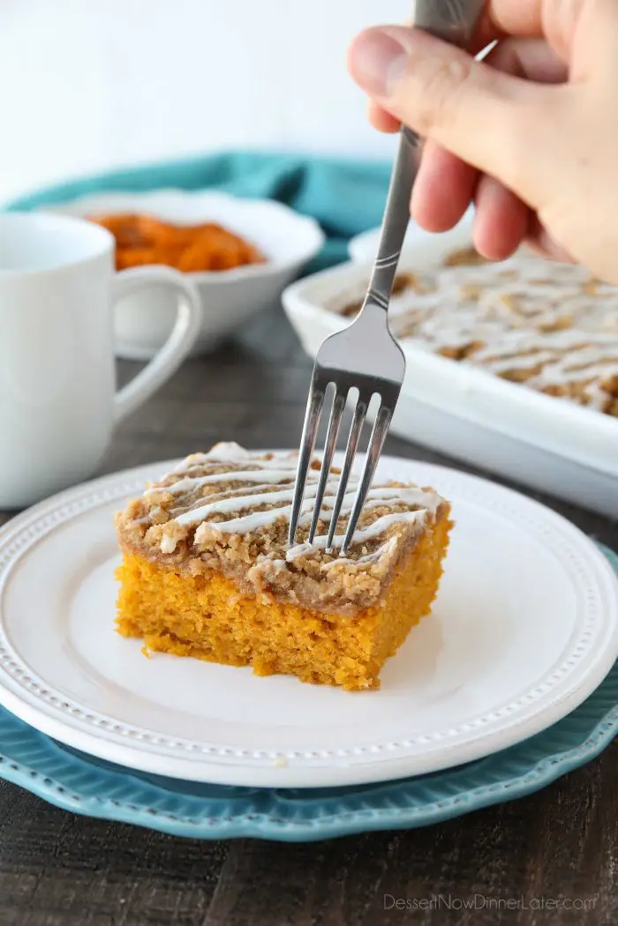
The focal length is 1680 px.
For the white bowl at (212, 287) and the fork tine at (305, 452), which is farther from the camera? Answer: Depth comparison of the white bowl at (212, 287) and the fork tine at (305, 452): the farther is the white bowl.
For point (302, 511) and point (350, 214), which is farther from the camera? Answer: Depth comparison of point (302, 511) and point (350, 214): the farther is point (350, 214).
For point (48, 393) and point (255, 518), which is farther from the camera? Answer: Depth comparison of point (48, 393) and point (255, 518): the farther is point (48, 393).
